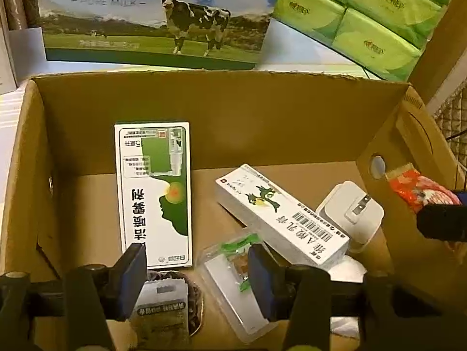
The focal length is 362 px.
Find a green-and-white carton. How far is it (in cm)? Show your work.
Pixel: (155, 195)
Endpoints: (151, 122), (155, 268)
Apparent span = √((155 − 151)² + (268 − 122)²) = 146 px
Physical span ≈ 11.2 cm
Distance = focal length × physical span ÷ apparent span = 362 × 11.2 ÷ 146 = 27.8 cm
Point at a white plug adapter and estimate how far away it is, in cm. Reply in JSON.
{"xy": [351, 209], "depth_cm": 31.9}
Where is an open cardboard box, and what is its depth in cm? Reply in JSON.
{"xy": [29, 165], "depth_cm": 20.6}
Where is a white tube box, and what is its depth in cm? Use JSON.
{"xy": [281, 217], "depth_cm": 28.3}
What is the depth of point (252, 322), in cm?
25.8
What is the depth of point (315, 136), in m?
0.34
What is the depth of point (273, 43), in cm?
50.4
